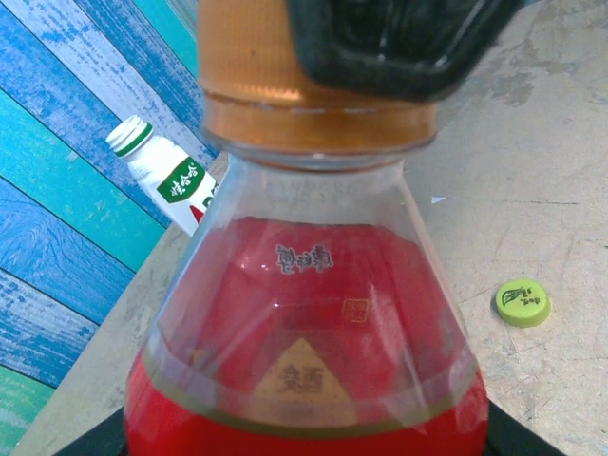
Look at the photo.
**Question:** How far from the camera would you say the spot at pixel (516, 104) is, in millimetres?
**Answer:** Approx. 373 millimetres

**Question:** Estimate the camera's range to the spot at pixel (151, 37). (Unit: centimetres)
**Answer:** Approx. 67.7 centimetres

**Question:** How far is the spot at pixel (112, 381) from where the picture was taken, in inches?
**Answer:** Approx. 17.0 inches

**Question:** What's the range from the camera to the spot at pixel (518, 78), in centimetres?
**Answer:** Approx. 39.9 centimetres

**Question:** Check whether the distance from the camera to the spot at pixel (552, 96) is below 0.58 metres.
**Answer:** Yes

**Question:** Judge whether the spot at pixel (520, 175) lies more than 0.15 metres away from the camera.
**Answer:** Yes

